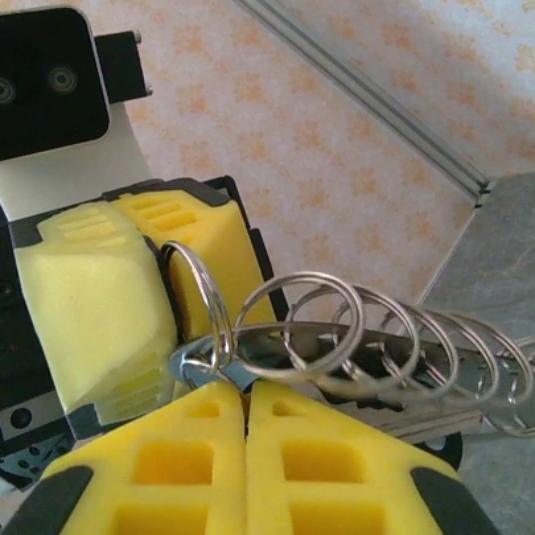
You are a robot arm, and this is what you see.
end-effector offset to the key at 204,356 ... left 1cm, up 1cm, forward 0cm
